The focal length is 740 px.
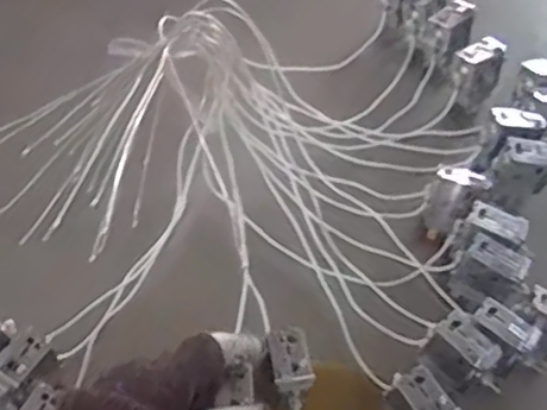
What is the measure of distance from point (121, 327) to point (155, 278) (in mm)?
50

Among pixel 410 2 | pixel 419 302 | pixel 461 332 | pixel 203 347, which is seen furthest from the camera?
pixel 410 2

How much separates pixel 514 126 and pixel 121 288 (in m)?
0.316

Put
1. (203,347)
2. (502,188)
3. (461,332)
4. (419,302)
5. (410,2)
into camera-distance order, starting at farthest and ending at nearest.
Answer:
(410,2) → (502,188) → (419,302) → (461,332) → (203,347)

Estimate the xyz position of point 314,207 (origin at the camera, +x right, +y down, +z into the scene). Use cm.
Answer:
(3.1, 0.2, 56.3)

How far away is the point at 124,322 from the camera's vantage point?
0.607m

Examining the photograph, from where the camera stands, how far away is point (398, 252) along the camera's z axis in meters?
0.558

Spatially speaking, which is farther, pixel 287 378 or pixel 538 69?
pixel 538 69

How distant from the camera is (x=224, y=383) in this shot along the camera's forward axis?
43.6 cm

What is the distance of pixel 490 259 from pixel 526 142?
0.352ft

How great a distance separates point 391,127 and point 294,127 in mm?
100

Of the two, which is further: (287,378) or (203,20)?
(203,20)

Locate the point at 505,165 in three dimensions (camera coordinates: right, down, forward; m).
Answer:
(0.174, -0.030, 0.564)

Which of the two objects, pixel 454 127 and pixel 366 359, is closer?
pixel 366 359

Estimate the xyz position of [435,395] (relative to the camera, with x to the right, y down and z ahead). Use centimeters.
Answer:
(9.5, 11.2, 44.6)

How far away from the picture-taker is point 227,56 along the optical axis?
1.803 ft

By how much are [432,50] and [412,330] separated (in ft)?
0.878

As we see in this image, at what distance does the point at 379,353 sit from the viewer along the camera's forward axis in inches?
19.74

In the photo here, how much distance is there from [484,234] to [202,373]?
0.731 ft

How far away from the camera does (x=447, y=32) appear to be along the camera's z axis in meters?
0.634

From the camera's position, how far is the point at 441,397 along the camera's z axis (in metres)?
0.445

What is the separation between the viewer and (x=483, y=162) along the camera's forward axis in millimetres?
583

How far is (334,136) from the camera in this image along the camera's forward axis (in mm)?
605
